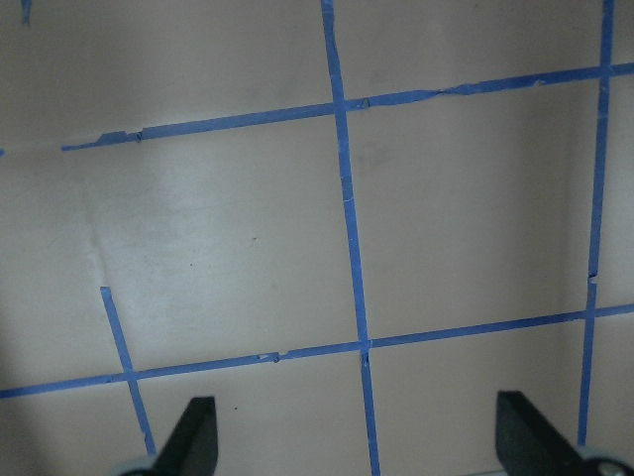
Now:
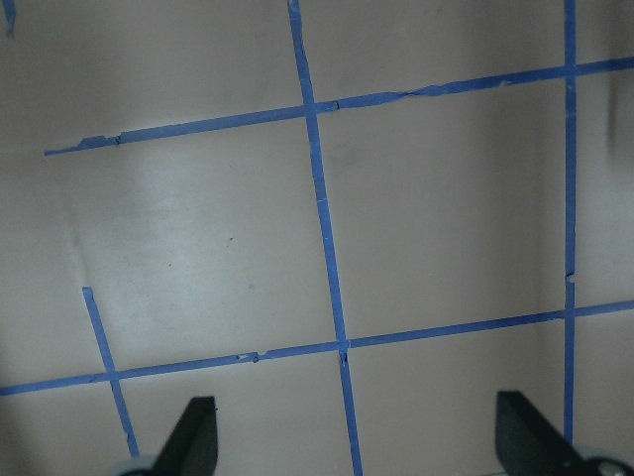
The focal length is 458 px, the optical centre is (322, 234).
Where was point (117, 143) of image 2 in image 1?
[138, 139]
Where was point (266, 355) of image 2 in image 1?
[287, 355]
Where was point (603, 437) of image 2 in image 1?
[617, 434]
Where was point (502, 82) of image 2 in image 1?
[536, 82]
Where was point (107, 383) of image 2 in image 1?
[125, 383]
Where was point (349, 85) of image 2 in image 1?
[380, 83]
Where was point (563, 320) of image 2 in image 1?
[583, 321]
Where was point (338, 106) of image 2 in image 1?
[369, 104]
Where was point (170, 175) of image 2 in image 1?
[194, 172]
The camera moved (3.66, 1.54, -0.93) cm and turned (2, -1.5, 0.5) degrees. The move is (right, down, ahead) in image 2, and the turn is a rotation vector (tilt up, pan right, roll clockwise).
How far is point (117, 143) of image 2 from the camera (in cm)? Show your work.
Match in image 1: (138, 139)
Lens distortion: small
With the camera's turn undone = (138, 139) rotated by (-2, 1.5, -0.5) degrees = (152, 158)
Shift in x = 152 - 117 = 35 px
Pixels from centre = 152 - 322 = -170 px
Depth = (focal length * move right - pixels from centre * move ahead) / shift = (458 * 3.66 - (-170) * (-0.93)) / 35 = (1676.28 - 158.1) / 35 = 1518.18 / 35 = 43.4 cm
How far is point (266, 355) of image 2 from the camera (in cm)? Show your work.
Match in image 1: (287, 355)
Lens distortion: small
With the camera's turn undone = (287, 355) rotated by (-2, 1.5, -0.5) degrees = (300, 372)
Shift in x = 300 - 266 = 34 px
Pixels from centre = 300 - 322 = -22 px
Depth = (focal length * move right - pixels from centre * move ahead) / shift = (458 * 3.66 - (-22) * (-0.93)) / 34 = (1676.28 - 20.46) / 34 = 1655.82 / 34 = 48.7 cm
